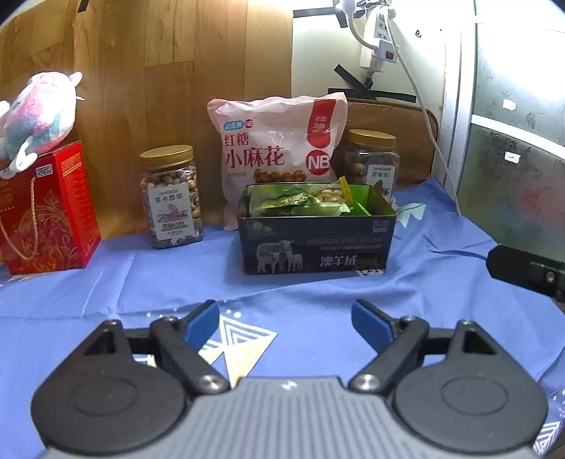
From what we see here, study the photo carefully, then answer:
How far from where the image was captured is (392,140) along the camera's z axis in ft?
1.36

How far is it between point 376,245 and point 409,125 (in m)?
0.35

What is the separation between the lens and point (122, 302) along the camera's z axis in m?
0.27

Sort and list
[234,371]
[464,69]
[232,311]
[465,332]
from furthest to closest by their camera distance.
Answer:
[464,69]
[232,311]
[234,371]
[465,332]

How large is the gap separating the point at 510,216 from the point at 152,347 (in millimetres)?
639

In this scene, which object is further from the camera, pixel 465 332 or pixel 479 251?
pixel 479 251

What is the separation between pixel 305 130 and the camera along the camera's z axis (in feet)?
1.34

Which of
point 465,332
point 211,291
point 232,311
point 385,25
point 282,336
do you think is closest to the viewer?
point 465,332

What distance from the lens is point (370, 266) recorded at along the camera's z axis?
1.145ft

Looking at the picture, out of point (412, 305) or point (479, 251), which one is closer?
point (412, 305)

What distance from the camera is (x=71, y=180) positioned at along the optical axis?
11.48 inches

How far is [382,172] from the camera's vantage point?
1.417ft

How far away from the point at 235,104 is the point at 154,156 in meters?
0.15

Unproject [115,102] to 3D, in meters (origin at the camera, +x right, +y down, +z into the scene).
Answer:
(-0.297, -0.240, 0.329)

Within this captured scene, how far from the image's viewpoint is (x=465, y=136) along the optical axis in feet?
1.58

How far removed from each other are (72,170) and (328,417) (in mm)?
452

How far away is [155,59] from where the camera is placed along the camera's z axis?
12.40 inches

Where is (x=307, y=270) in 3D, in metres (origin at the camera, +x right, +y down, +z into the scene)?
(0.024, 0.036, 0.343)

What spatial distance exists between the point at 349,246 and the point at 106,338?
29.3 cm

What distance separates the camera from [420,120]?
50.5cm

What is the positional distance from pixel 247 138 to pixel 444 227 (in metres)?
0.39

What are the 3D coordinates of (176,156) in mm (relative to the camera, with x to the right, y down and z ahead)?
(-165, -125, 345)

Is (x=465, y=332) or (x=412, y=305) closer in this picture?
(x=465, y=332)
